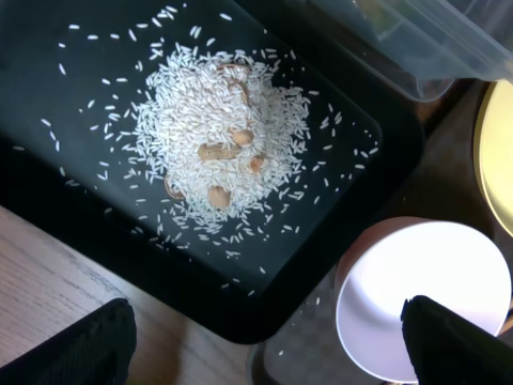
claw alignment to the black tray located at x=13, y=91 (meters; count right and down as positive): -0.16, -0.03
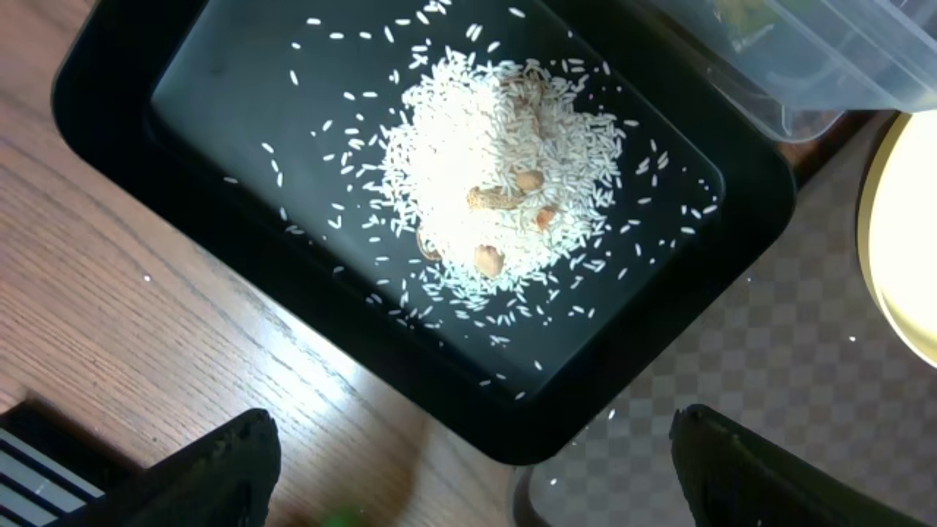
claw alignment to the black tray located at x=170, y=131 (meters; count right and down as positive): -0.15, -0.03
